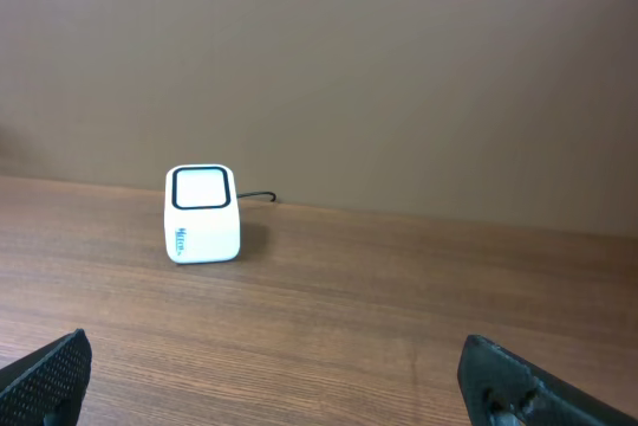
1. I'm wondering whether the white scanner is less wide than 0.041 meters. Write 1 for yes and 0 for no.
0
2. The white scanner is how far from the camera (m)?
0.458 meters
